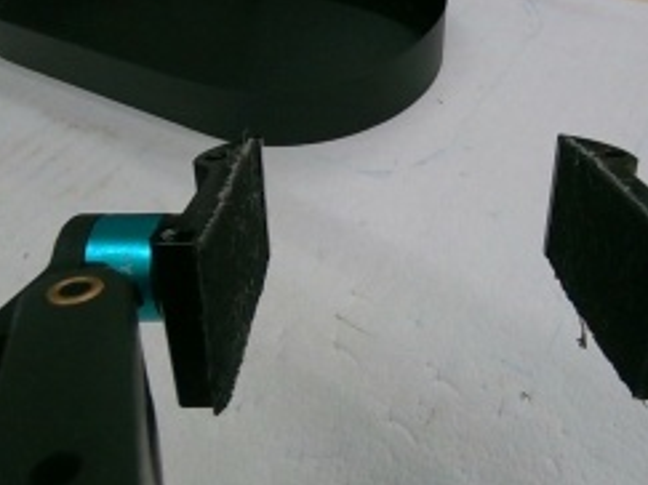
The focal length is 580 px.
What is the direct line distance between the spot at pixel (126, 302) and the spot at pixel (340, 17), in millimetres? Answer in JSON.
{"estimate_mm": 286}

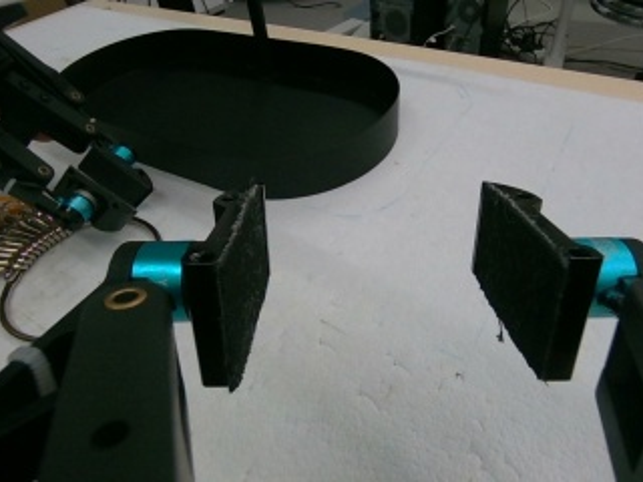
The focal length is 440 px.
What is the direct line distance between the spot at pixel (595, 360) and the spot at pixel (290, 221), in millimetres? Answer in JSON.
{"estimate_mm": 164}

